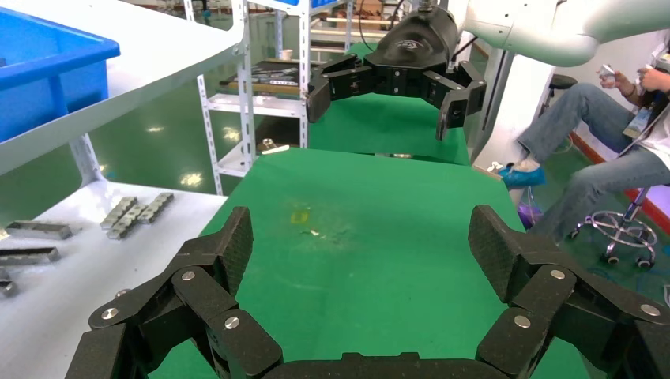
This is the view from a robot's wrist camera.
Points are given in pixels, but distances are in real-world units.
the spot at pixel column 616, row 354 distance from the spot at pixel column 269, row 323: 0.36 m.
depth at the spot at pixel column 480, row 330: 0.41 m.
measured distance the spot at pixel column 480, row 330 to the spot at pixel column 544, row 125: 1.21 m.
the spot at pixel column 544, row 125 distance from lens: 1.34 m.
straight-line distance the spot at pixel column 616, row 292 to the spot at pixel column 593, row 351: 0.02 m.
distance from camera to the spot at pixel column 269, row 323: 0.40 m.
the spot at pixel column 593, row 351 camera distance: 0.10 m.
